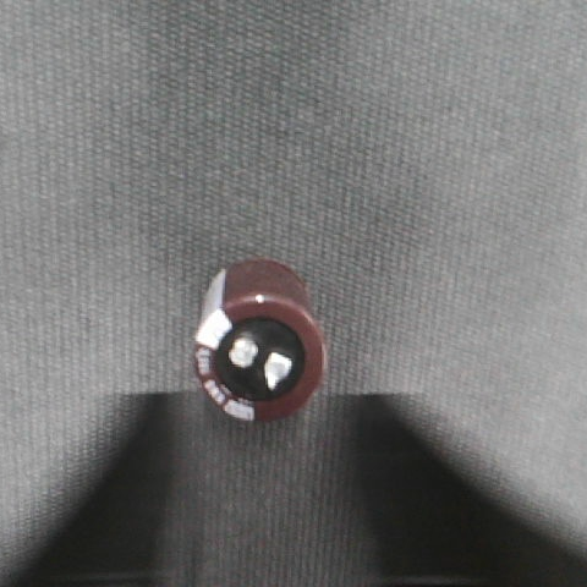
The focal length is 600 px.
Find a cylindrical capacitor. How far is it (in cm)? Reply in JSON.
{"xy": [258, 341], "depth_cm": 12.5}
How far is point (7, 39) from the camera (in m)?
0.15
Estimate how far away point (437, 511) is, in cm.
8.3
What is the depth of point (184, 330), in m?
0.17
